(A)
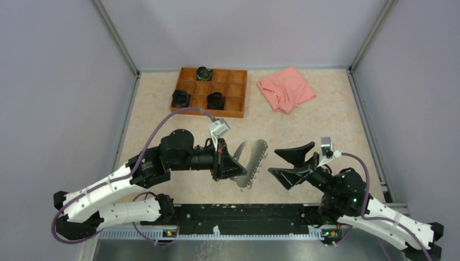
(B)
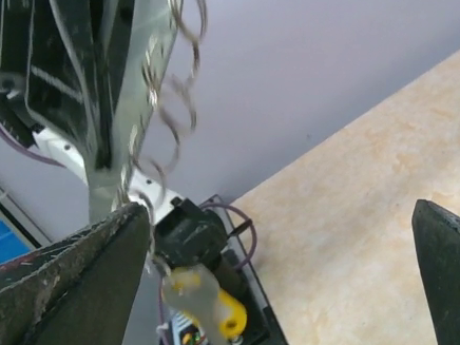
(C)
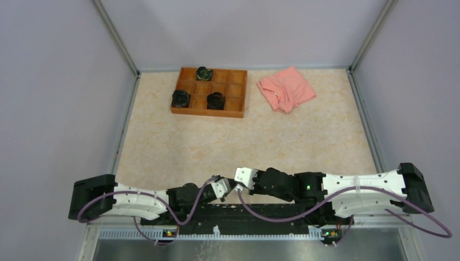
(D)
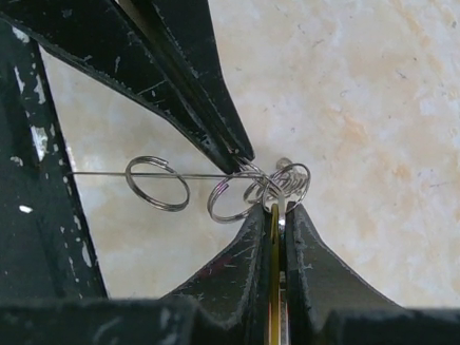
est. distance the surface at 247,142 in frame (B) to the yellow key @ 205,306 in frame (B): 0.408 m
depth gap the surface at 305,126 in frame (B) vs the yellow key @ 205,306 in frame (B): 0.357 m
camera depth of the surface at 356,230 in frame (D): 0.306 m
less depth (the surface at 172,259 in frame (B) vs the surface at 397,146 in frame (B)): The surface at 172,259 in frame (B)
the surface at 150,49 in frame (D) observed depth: 0.120 m
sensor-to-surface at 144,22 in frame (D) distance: 0.116 m
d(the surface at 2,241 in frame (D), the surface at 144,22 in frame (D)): 0.182 m
